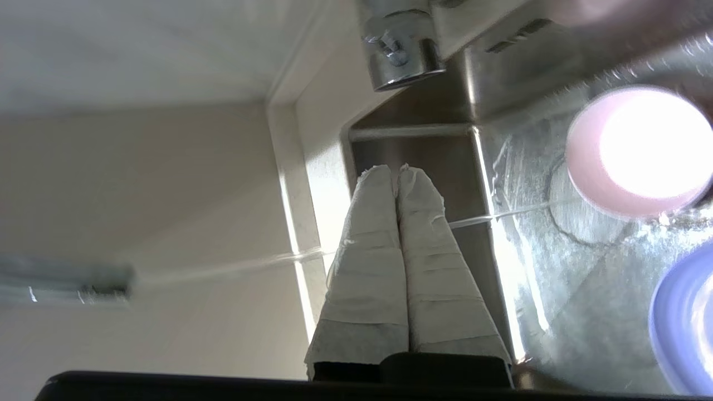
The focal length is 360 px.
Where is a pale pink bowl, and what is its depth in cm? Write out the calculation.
Pixel: (635, 150)
Endpoints: (638, 85), (638, 218)
Size in the image = 218 − 85 = 133 px
Physical size ≈ 12.5 cm
Distance from the camera = focal length × physical size / size in the image = 360 × 12.5 / 133 = 33.8 cm
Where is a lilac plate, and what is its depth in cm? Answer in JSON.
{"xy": [687, 317], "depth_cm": 33.2}
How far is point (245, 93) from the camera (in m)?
0.59
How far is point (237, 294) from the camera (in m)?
0.62
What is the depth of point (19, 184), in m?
0.50
